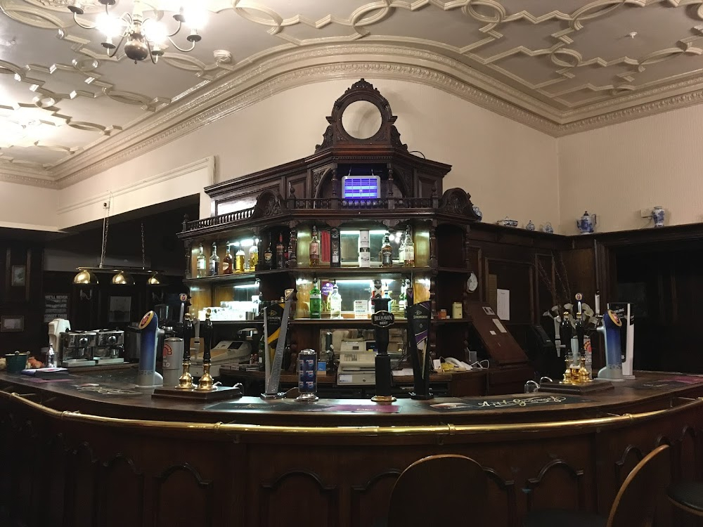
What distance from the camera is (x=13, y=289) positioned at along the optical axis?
407 inches

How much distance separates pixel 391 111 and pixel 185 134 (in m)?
3.26

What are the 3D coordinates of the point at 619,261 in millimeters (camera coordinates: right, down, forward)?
(4119, -38, 8242)

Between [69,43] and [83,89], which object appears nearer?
[69,43]

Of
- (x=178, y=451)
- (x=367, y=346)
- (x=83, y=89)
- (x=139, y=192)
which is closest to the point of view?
(x=178, y=451)

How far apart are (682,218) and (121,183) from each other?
8128 millimetres

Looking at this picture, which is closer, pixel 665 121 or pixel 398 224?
pixel 398 224

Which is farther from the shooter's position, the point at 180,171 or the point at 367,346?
the point at 180,171

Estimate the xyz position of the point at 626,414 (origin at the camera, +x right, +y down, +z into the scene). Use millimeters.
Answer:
(1335, 735, 2604)

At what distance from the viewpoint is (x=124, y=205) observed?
28.1 ft

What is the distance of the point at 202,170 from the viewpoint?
6992 millimetres

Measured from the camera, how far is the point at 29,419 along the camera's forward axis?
141 inches

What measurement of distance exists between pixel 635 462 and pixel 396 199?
3.01 meters

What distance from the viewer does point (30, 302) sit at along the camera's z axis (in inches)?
411

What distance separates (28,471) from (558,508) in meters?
3.33

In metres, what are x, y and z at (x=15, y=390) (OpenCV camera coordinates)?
(-2.43, 0.92, 3.88)

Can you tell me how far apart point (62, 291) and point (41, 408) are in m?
8.91

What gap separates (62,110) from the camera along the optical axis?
7.39 metres

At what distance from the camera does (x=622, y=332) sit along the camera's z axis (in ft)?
13.5

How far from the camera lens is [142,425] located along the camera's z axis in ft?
8.12

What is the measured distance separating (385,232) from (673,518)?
321cm

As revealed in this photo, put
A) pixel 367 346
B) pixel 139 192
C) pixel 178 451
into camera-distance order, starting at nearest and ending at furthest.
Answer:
pixel 178 451 → pixel 367 346 → pixel 139 192

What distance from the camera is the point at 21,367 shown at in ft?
14.4
